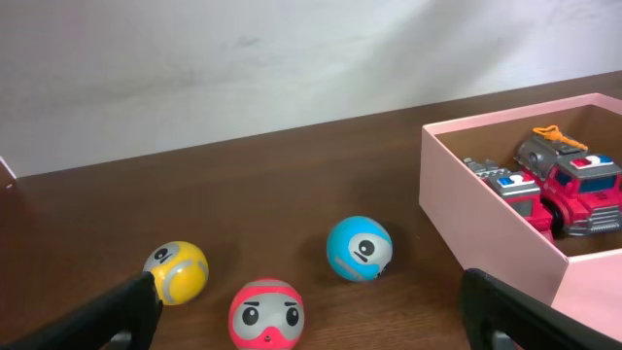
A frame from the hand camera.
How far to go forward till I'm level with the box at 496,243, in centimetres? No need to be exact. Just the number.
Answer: 11
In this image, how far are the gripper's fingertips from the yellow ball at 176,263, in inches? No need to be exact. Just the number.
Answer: 9
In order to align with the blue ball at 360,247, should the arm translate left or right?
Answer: right
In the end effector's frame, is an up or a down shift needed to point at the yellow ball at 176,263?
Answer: down
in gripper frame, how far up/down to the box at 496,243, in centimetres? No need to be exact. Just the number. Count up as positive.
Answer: -7
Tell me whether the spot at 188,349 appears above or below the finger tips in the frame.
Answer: below
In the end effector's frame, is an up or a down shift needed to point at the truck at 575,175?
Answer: down
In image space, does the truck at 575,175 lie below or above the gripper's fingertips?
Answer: above
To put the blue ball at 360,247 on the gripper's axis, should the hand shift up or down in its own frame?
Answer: down
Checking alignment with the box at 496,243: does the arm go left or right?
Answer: right
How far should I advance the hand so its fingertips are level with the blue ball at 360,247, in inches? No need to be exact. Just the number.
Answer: 5
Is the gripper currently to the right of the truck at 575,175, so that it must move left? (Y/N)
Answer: N
